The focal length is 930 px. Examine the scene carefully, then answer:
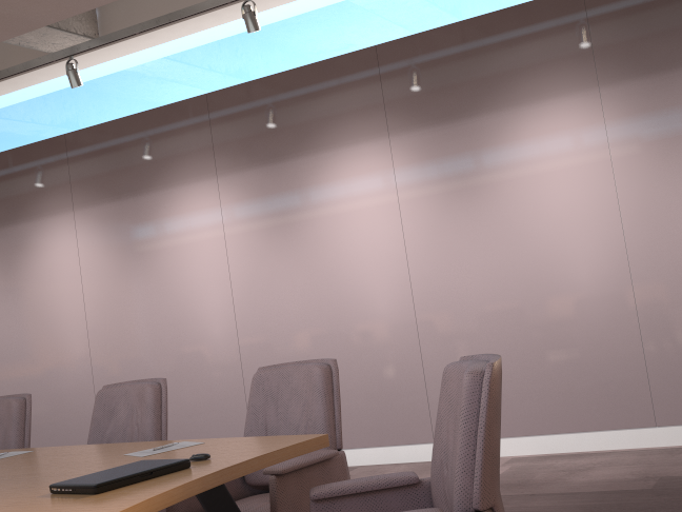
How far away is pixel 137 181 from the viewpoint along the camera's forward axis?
7.93 metres

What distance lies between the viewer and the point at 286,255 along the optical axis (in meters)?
7.22

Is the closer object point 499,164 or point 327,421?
point 327,421

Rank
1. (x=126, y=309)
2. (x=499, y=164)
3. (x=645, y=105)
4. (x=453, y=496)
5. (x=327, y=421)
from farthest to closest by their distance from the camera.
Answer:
(x=126, y=309) > (x=499, y=164) > (x=645, y=105) > (x=327, y=421) > (x=453, y=496)

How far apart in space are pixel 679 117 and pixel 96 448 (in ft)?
13.4

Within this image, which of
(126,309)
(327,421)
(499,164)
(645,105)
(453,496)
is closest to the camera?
(453,496)

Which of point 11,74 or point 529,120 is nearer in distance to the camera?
point 529,120

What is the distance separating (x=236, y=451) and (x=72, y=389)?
575cm

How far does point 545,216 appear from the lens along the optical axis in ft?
20.5

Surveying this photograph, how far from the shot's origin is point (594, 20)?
605cm

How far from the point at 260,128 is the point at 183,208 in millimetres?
969

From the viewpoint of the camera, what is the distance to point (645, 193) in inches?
233

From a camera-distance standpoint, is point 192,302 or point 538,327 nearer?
point 538,327

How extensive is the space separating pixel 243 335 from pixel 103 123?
2281mm

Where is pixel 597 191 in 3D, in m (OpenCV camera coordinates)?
(1.68, -0.43, 6.06)

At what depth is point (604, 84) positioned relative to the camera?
603 centimetres

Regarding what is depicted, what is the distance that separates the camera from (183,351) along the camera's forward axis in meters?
7.71

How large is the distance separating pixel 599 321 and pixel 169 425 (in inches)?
144

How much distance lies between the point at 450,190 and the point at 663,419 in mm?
2080

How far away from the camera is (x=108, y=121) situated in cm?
807

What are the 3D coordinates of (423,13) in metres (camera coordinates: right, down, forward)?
(0.63, -1.84, 7.00)

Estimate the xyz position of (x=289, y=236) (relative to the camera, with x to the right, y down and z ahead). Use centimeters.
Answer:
(-39, -15, 721)

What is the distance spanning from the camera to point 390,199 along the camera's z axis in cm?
679
